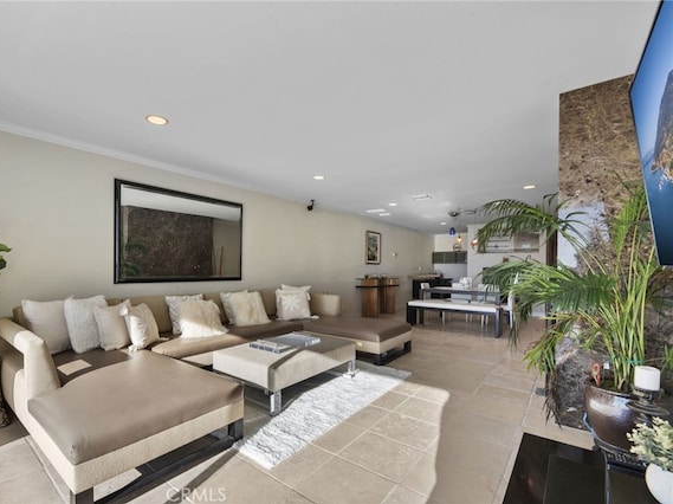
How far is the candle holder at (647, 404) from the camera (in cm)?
168.8
